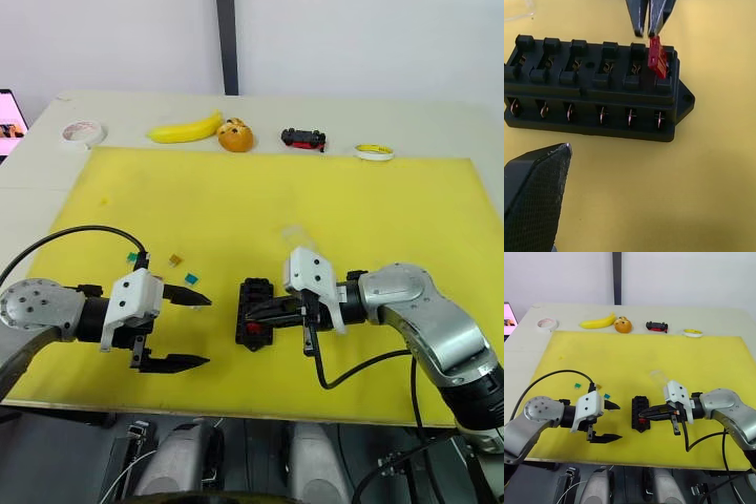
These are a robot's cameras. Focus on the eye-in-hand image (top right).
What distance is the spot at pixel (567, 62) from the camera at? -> 15.8cm
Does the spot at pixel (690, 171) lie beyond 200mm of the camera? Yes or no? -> no
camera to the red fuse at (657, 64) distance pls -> 13.8cm
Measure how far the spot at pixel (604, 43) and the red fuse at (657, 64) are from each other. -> 3.7cm
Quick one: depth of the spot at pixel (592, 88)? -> 14.7cm
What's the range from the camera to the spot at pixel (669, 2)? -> 11.9cm
